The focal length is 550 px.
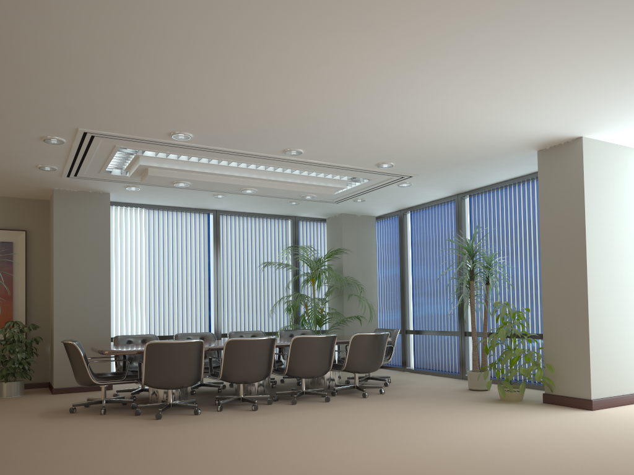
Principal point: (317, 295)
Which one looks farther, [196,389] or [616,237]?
[196,389]

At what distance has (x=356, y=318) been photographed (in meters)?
10.0

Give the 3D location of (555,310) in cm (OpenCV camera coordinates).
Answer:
(279, 18, 639)

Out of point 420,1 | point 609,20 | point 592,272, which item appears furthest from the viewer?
point 592,272

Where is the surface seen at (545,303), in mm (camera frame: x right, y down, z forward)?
(2721, 101, 6513)

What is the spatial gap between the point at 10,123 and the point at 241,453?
3.93 m

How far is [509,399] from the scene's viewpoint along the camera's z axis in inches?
262

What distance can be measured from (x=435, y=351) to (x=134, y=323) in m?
5.26

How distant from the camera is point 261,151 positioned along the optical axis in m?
6.43

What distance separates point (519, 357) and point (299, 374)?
281cm

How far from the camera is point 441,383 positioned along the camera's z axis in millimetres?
8489

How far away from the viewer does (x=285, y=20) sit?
358 centimetres

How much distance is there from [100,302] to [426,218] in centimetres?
571

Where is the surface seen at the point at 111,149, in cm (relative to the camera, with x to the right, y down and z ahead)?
(-237, -168, 628)

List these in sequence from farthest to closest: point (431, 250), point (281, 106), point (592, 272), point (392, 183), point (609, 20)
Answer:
point (431, 250) → point (392, 183) → point (592, 272) → point (281, 106) → point (609, 20)

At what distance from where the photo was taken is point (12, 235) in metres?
8.59

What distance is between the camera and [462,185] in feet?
27.4

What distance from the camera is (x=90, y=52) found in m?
3.97

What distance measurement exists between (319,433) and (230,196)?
495 cm

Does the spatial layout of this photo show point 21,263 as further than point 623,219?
Yes

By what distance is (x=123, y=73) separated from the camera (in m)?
4.32

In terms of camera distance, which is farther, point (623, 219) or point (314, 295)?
point (314, 295)

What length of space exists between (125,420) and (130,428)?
18.9 inches
